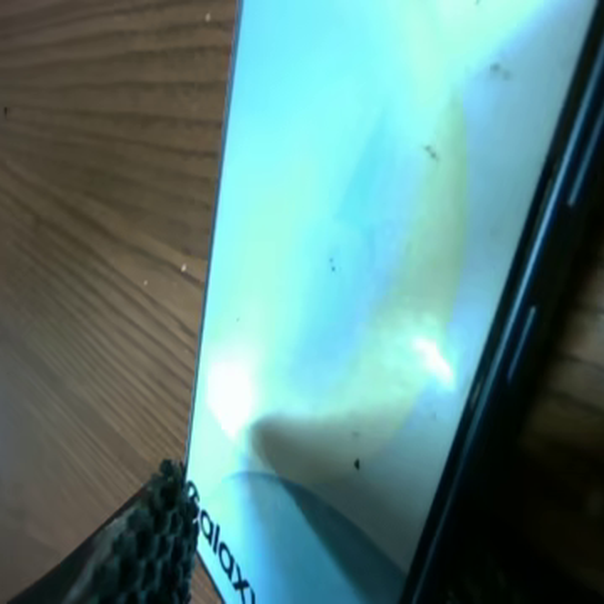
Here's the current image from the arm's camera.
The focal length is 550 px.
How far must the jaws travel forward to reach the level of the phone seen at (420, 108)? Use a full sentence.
Only counting the approach direction, the phone seen at (420, 108) is forward of the fingertip plane by 0.010 m.
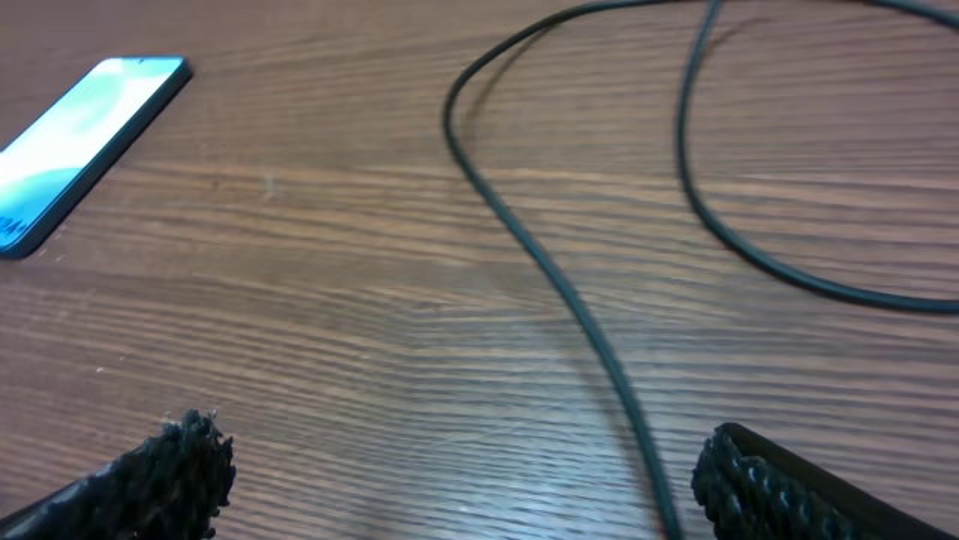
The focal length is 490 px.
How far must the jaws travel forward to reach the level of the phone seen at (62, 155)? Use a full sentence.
Only counting the approach direction, the phone seen at (62, 155) is forward of the fingertip plane by 0.201 m.
